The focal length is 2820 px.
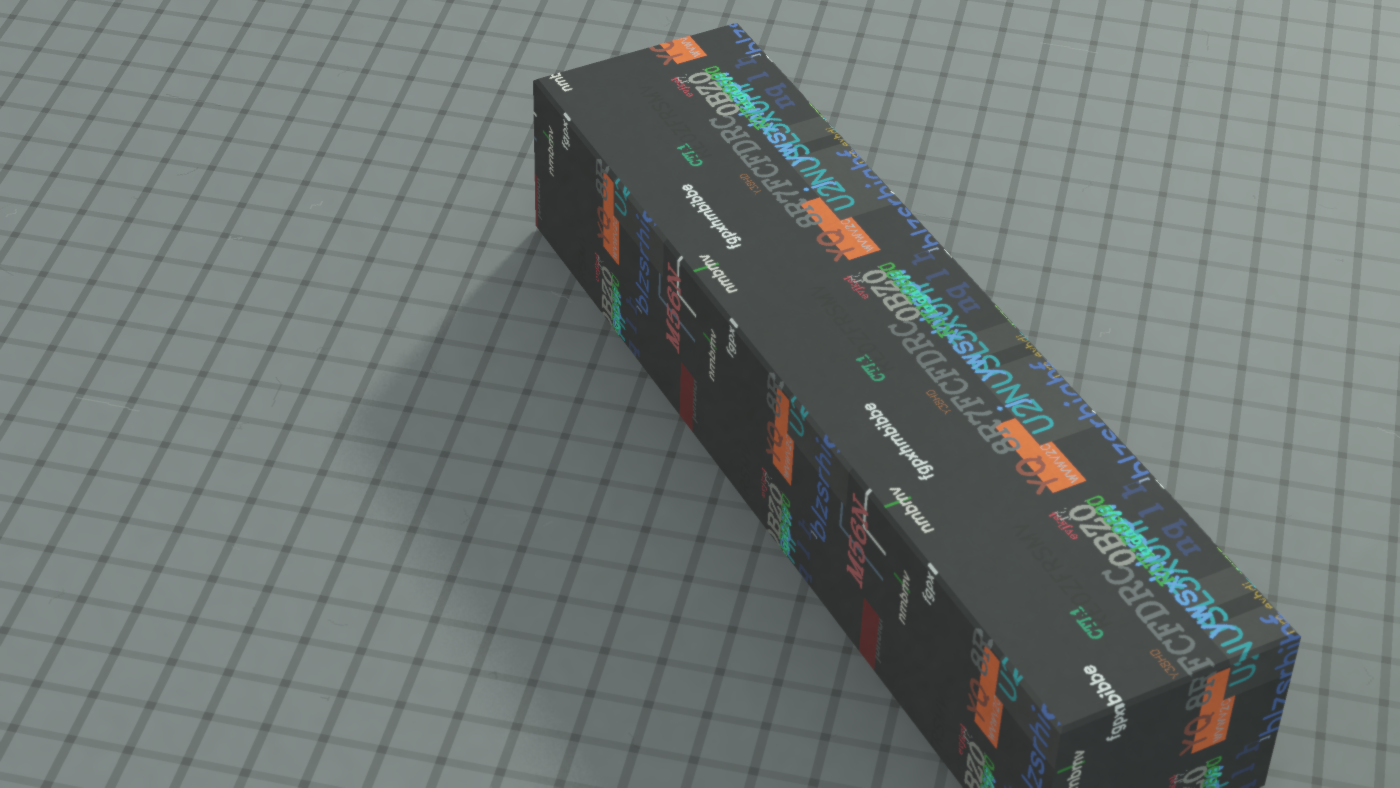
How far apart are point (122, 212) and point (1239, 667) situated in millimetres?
274

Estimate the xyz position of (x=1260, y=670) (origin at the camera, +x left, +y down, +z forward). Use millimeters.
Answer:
(-95, 47, 478)

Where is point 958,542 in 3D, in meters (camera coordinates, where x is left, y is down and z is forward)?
(-0.045, 0.026, 0.492)

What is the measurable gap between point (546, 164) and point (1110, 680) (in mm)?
191

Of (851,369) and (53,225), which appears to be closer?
(851,369)

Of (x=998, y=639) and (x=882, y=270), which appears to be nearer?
(x=998, y=639)

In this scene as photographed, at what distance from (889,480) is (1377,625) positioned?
10.4cm

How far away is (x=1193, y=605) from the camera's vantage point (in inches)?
18.97

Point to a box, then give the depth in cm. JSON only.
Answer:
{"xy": [903, 435], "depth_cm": 51.2}

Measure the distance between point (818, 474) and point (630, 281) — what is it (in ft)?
0.25

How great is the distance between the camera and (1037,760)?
0.47 m

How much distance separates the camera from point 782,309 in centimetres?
53.7

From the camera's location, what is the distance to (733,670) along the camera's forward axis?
0.52 meters

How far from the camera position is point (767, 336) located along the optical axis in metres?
0.53

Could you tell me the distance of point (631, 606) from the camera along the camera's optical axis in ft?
1.75

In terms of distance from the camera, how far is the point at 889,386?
1.710 ft

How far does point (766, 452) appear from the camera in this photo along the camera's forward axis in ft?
1.76

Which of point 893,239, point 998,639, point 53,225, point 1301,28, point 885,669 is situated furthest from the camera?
point 1301,28
